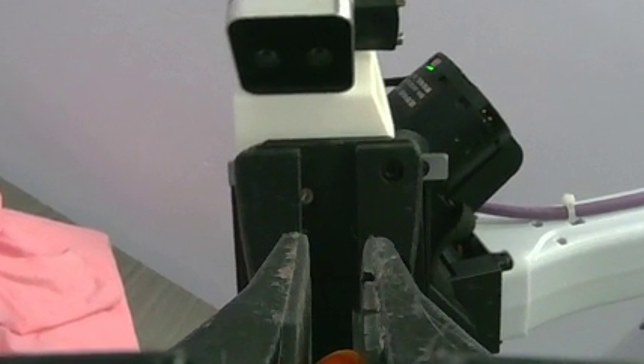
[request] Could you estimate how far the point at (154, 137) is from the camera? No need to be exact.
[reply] Around 731 mm.
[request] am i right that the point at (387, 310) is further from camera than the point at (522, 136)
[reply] Nope
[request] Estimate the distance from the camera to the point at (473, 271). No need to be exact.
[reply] It's 326 mm away.
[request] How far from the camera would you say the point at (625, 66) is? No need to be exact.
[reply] Roughly 667 mm.
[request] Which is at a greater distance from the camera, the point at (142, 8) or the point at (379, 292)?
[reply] The point at (142, 8) is further away.
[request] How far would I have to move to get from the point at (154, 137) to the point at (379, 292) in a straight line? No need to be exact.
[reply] Around 658 mm.
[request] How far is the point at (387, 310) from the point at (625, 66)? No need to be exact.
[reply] The distance is about 661 mm.
